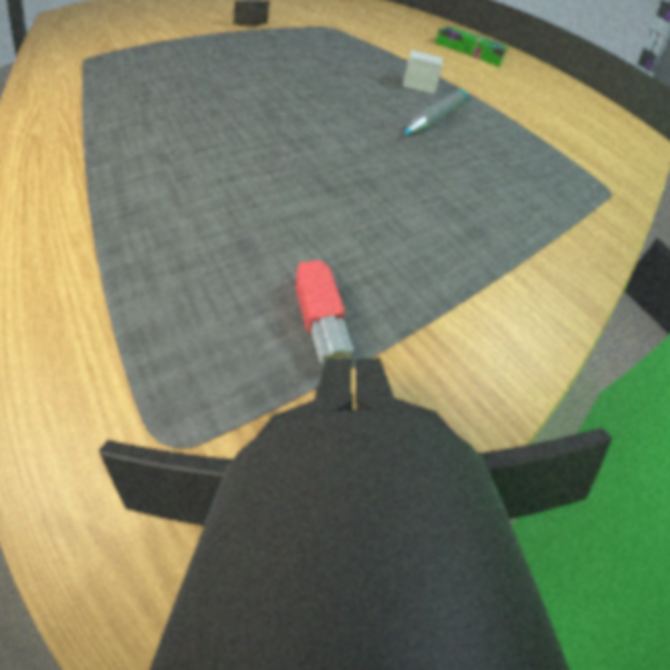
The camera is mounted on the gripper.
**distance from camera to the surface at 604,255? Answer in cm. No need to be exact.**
21 centimeters

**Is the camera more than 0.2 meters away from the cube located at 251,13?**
Yes

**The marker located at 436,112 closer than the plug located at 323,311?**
No

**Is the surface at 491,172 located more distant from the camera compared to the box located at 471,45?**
No

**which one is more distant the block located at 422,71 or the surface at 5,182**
The block located at 422,71

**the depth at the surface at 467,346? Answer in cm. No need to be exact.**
16 centimeters

